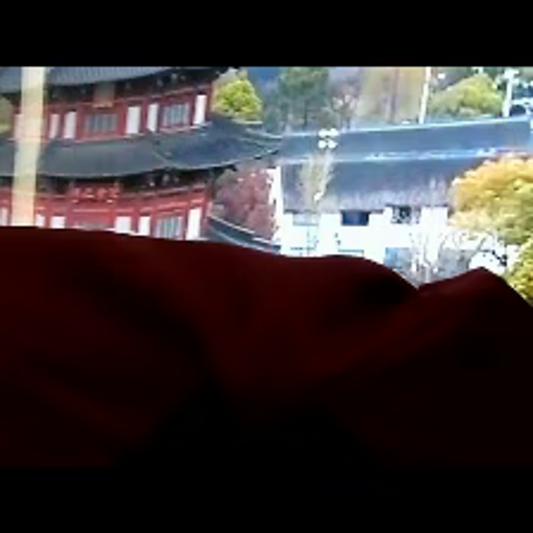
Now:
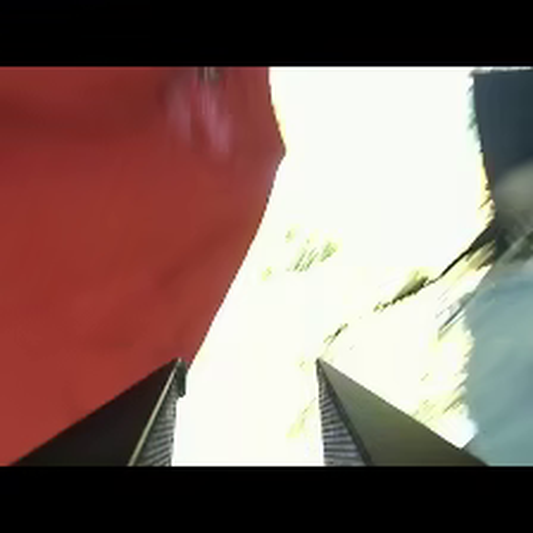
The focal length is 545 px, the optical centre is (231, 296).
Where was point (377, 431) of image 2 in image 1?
on the gripper
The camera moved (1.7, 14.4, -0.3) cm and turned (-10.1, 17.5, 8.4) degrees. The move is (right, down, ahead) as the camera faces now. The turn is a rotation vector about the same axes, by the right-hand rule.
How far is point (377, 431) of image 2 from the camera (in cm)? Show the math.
In image 1: it moves with the camera, so can't triangulate
Estimated depth: about 11.6 cm
